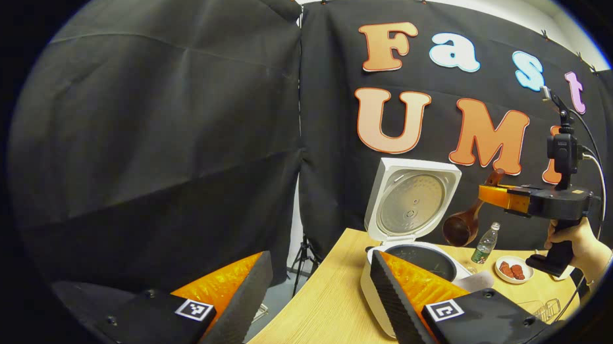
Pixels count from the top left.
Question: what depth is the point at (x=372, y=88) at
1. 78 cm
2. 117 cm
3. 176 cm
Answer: 1

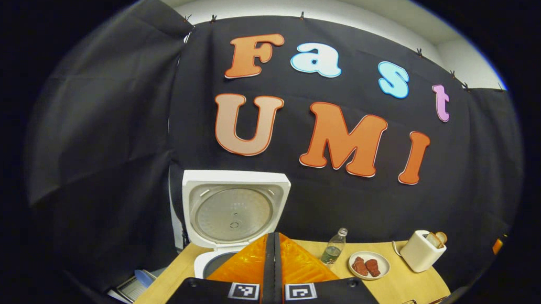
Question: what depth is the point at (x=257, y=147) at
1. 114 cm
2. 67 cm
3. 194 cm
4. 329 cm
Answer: 2

